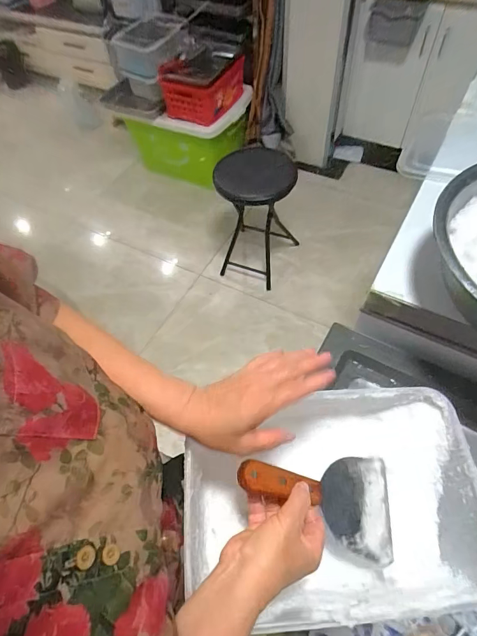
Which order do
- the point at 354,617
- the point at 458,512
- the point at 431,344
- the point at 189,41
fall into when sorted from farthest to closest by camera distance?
1. the point at 189,41
2. the point at 431,344
3. the point at 458,512
4. the point at 354,617

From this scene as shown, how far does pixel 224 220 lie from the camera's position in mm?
1702

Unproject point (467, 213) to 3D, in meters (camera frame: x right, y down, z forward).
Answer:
(0.312, -0.142, 0.508)

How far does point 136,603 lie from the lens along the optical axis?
24.2cm

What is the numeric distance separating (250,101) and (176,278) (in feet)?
2.823

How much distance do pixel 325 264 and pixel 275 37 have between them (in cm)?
85.7

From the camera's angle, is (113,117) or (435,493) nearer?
(435,493)

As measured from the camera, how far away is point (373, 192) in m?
1.695

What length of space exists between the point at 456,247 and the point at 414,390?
0.204 meters

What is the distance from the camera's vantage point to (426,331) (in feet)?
1.777

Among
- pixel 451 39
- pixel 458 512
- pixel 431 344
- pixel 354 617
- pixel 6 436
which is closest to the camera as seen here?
pixel 6 436

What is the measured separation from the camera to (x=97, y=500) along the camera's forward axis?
0.822ft

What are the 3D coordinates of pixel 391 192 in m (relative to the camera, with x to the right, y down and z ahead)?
(0.676, -0.557, 1.648)

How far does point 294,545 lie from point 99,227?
2.087m

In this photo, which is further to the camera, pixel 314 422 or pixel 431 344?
pixel 431 344

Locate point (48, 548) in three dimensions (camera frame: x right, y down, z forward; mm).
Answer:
(-109, 132, 213)

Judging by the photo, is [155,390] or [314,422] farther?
[314,422]

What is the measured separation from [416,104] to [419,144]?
1.407m

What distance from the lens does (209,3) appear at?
1272 mm

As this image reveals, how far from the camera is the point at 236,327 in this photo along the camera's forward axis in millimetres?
1430

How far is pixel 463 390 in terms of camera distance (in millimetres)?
547

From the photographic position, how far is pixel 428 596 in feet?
1.173

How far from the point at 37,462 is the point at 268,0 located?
1328mm
